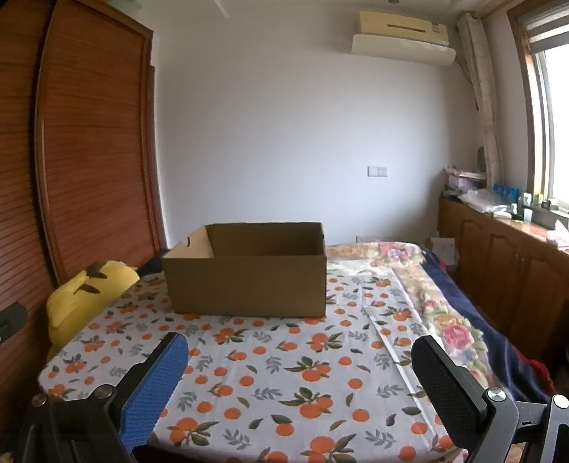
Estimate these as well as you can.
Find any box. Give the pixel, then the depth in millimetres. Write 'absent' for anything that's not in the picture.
x=248, y=270, 457 mm

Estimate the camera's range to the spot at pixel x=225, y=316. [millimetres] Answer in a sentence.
It's roughly 492 mm from the lens.

